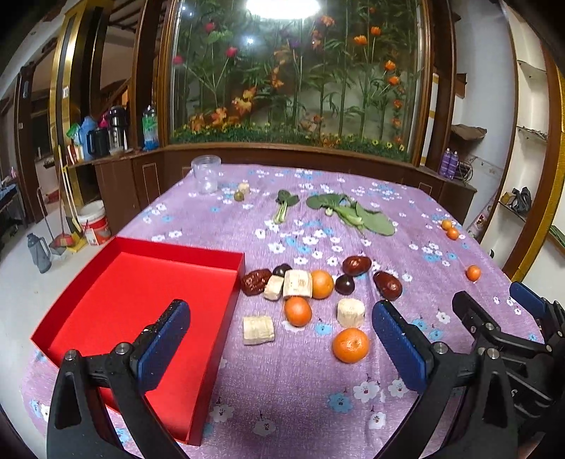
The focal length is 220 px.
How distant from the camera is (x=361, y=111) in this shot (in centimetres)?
122.7

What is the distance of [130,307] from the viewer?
21.8 centimetres

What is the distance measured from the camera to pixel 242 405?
148mm

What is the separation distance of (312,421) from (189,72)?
66.53 inches

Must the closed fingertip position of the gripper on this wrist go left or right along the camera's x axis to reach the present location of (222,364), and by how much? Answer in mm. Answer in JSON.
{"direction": "left", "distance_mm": 58}

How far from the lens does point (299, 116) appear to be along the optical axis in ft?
4.115

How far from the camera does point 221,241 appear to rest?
35.7cm

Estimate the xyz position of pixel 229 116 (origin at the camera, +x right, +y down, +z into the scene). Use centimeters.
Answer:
(-33.6, -78.1, 121.2)

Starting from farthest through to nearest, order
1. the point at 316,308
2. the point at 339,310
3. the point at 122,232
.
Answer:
the point at 122,232 > the point at 316,308 > the point at 339,310

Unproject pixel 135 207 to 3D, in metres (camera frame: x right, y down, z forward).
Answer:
(-1.078, -0.226, 1.323)

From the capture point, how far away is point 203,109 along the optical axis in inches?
47.35

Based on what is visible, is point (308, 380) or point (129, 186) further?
point (129, 186)

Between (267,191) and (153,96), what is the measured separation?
4.834 feet

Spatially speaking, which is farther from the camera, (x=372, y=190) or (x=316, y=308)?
(x=372, y=190)

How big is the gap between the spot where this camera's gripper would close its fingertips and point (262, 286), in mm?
137

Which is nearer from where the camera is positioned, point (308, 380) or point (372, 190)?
point (308, 380)

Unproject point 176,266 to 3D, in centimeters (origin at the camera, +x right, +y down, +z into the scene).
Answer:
(-15.6, 4.2, 29.3)

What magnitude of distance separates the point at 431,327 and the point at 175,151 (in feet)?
5.128

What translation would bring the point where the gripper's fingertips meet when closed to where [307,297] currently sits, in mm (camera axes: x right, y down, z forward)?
(28, 31, 102)

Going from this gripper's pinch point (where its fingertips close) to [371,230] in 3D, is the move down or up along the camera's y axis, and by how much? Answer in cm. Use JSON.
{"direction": "up", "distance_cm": 5.0}

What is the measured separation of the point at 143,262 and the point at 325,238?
0.312 meters

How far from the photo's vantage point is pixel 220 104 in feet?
3.866

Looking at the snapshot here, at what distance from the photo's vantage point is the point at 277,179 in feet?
2.092

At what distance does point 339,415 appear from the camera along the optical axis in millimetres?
142

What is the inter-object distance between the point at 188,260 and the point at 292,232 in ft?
0.620

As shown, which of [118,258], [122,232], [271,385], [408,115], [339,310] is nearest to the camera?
[271,385]

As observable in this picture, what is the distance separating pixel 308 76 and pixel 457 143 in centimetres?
124.6
